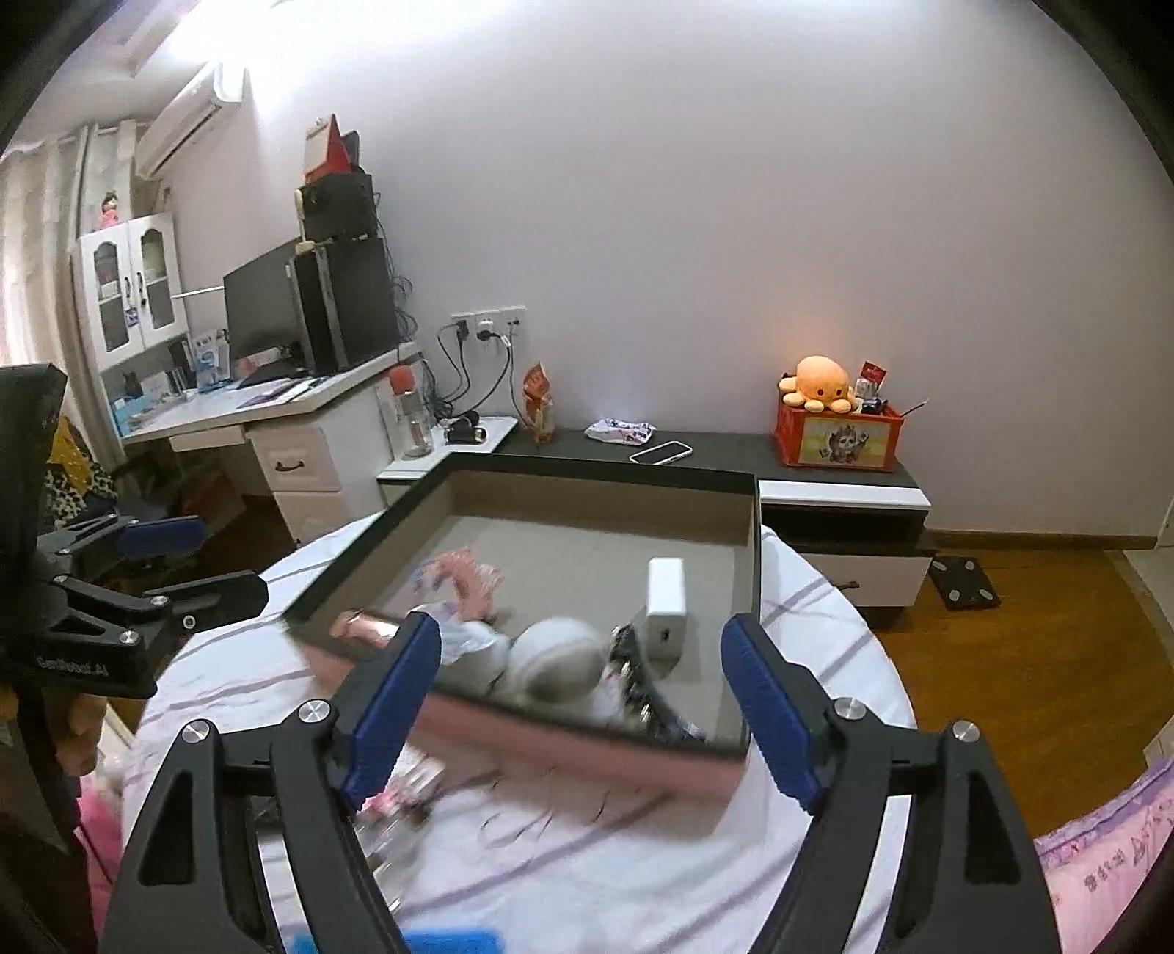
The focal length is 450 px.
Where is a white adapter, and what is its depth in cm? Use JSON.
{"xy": [666, 621], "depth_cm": 24.6}
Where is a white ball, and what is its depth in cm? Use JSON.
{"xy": [560, 657], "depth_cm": 19.5}
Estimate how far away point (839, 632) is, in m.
0.259
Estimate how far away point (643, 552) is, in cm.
35.6
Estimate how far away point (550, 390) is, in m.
1.348
